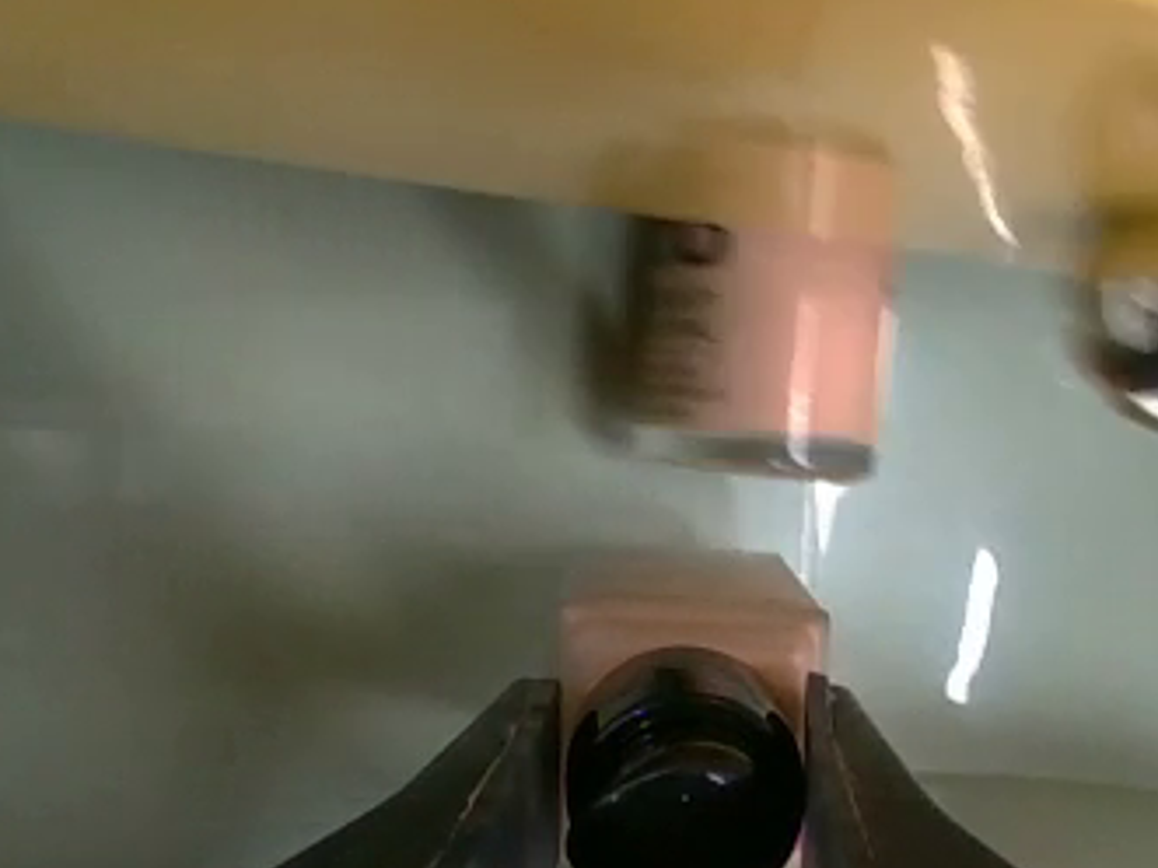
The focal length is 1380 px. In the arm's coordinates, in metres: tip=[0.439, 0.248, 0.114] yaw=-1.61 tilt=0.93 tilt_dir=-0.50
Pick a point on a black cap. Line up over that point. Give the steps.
Black cap: at (687, 803)
Spot straight below the gripper: (681, 716)
Offset right in the image ≈ -0.010 m
Offset up in the image ≈ -0.004 m
Image right, in the arm's axes = (cos(yaw), sin(yaw)) = (cos(-1.61), sin(-1.61)) = (-0.039, -0.999)
Image up, in the arm's axes = (-sin(yaw), cos(yaw)) = (0.999, -0.039)
Move = offset right × image right + offset up × image up = -0.010 × (-0.039, -0.999) + (-0.004) × (0.999, -0.039) = (-0.004, 0.010) m
Goal = tip + move = (0.439, 0.248) + (-0.004, 0.010) = (0.435, 0.258) m
Distance to move = √((-0.004)² + 0.010²) = 0.011 m
Already lined up (within 0.02 m)? 0.011 < 0.02, so yes
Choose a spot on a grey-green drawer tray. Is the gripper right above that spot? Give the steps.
Grey-green drawer tray: at (148, 477)
Spot straight below the gripper: (681, 716)
Offset right in the image ≈ -0.042 m
Offset up in the image ≈ 0.023 m
Image right, in the arm's axes = (cos(yaw), sin(yaw)) = (cos(-1.61), sin(-1.61)) = (-0.039, -0.999)
Image up, in the arm's axes = (-sin(yaw), cos(yaw)) = (0.999, -0.039)
Move = offset right × image right + offset up × image up = -0.042 × (-0.039, -0.999) + 0.023 × (0.999, -0.039) = (0.025, 0.041) m
Goal = tip + move = (0.439, 0.248) + (0.025, 0.041) = (0.464, 0.289) m
Distance to move = √(0.025² + 0.041²) = 0.048 m
Lined up (within 0.02 m)? 0.048 ≥ 0.02, so no
